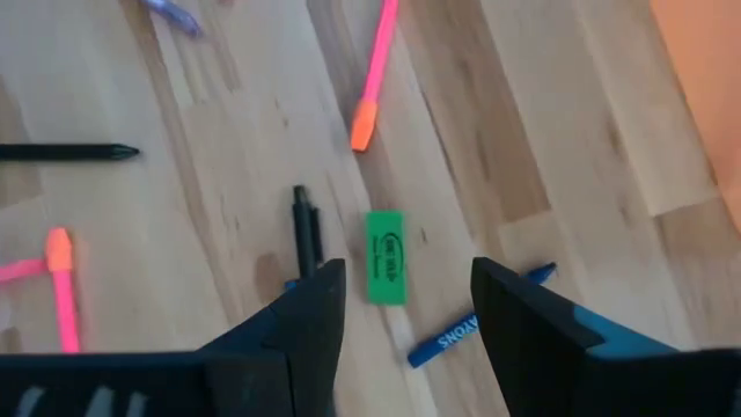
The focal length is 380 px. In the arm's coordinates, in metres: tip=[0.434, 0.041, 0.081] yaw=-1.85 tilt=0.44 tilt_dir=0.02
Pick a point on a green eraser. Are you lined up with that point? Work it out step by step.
Green eraser: pixel (386, 255)
Going straight down, the gripper lands at: (421, 254)
Error right in the image ≈ -0.017 m
Error up in the image ≈ -0.001 m
Image right, in the arm's axes = (cos(yaw), sin(yaw)) = (cos(-1.85), sin(-1.85)) = (-0.276, -0.961)
Image up, in the arm's axes = (-sin(yaw), cos(yaw)) = (0.961, -0.276)
Move = error right × image right + error up × image up = -0.017 × (-0.276, -0.961) + (-0.001) × (0.961, -0.276) = (0.004, 0.017) m
New position = tip + move = (0.434, 0.041) + (0.004, 0.017) = (0.438, 0.058) m
Distance to move = √(0.004² + 0.017²) = 0.017 m
Lined up (within 0.02 m)? 0.017 < 0.02, so yes
